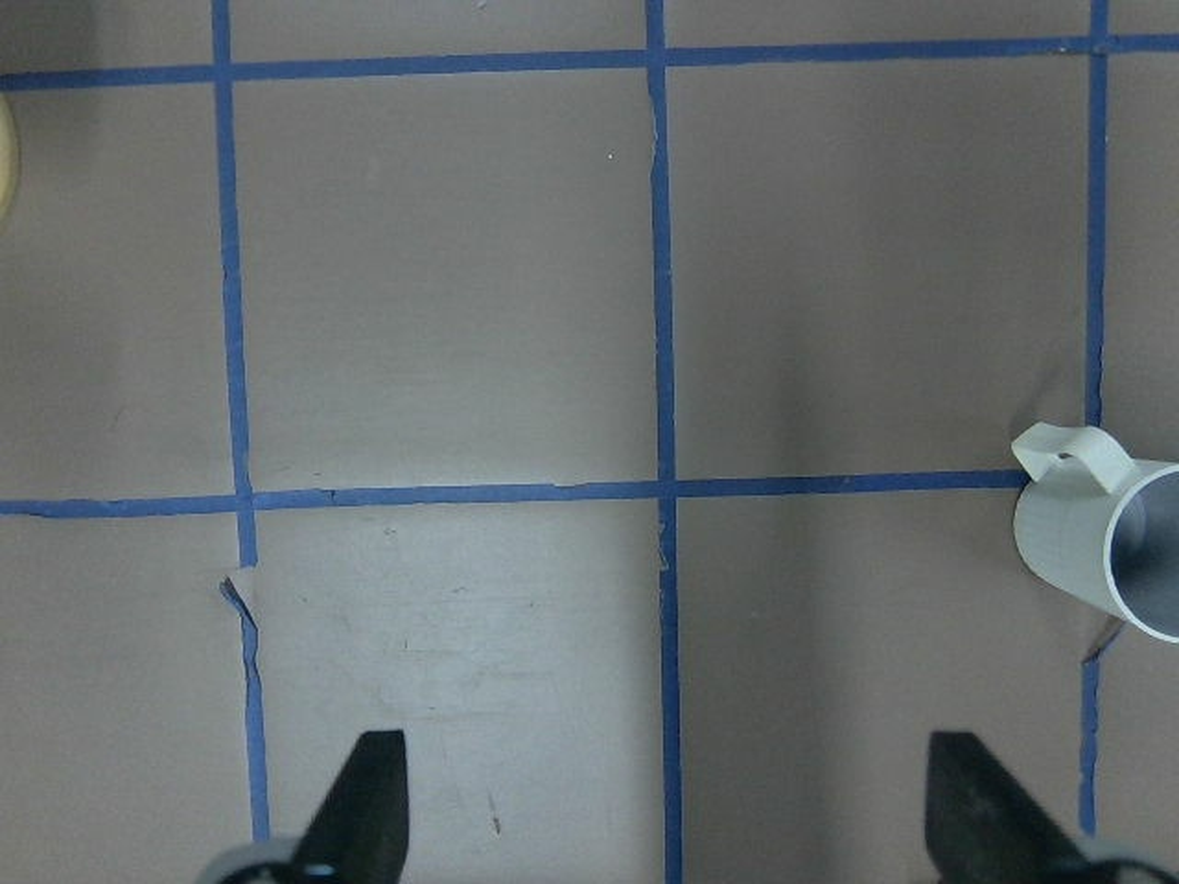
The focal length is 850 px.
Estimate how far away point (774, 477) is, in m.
0.482
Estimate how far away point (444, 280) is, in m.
0.477
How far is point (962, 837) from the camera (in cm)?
13.1
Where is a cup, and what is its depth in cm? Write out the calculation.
Pixel: (1106, 544)
Edges: (1095, 428), (1095, 606)
Size in the image = 606 - 428 = 178 px
Actual size: about 8.7 cm
Depth = focal length * actual size / size in the image = 850 * 8.7 / 178 = 41.5 cm
